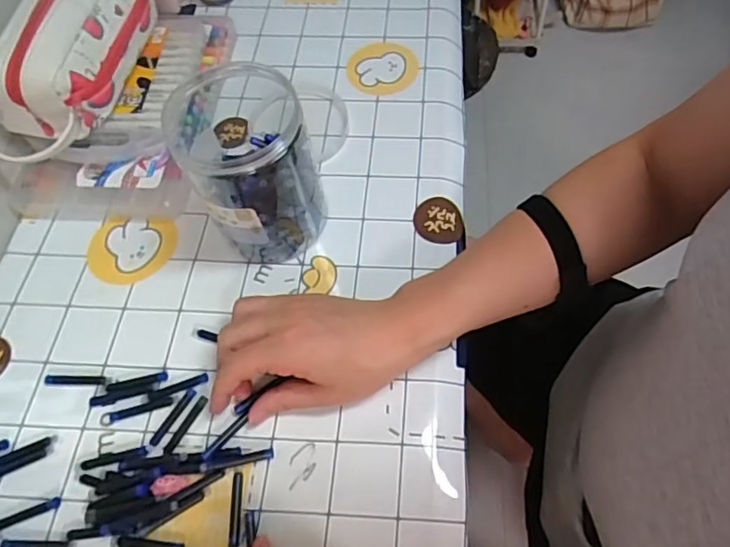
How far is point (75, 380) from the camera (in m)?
0.46
